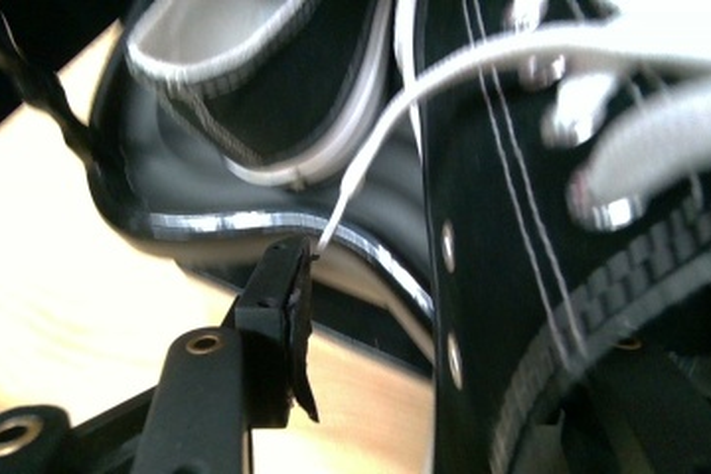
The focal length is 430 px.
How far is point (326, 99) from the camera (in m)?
0.13
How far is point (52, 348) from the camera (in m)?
0.28
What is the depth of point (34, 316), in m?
0.29
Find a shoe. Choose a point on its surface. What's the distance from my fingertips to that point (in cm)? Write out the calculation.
Where the fingertips would meet: at (386, 261), depth ≈ 11.2 cm
Shoe: at (265, 74), depth ≈ 11.6 cm
Ahead = object depth − fingertip depth = 11.6 − 11.2 = 0.4 cm
Right of the fingertips ≈ -3.2 cm
Down from the fingertips ≈ -5.0 cm
Straight-line distance = √(ahead² + right² + down²) = √(0.4² + (-3.2)² + (-5.0)²) = 5.9 cm
